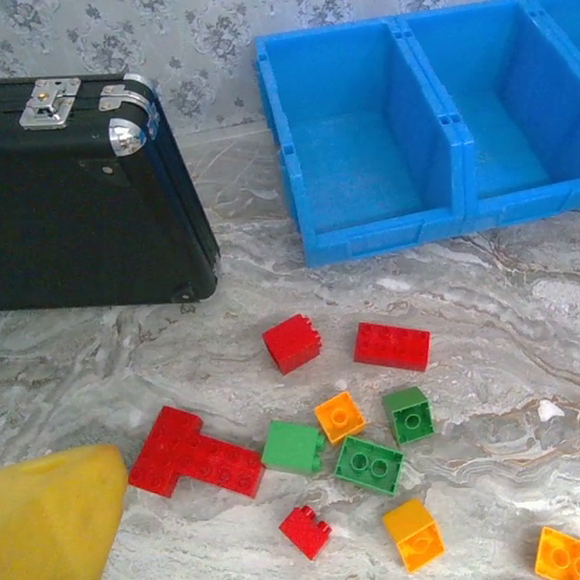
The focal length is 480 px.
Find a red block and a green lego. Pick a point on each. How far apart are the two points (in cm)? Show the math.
Red block: pixel (383, 344), depth ≈ 41.3 cm
Green lego: pixel (366, 464), depth ≈ 36.3 cm
Gap in the image plane ≈ 8.8 cm
Depth gap = 41.3 − 36.3 = 5.0 cm
Straight-line distance = √(gap in the image plane² + depth gap²) = √(8.8² + 5.0²) = 10.1 cm
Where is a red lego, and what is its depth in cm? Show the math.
Pixel: (294, 343)
Edge pixels: (271, 355), (316, 330)
Apparent span = √((316 − 271)² + (355 − 330)²) = 51 px
Real span ≈ 4.4 cm
Distance = focal length × real span / apparent span = 480 × 4.4 / 51 = 41.4 cm
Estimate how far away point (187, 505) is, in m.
0.368
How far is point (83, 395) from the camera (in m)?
0.413
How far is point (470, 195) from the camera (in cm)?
43.2
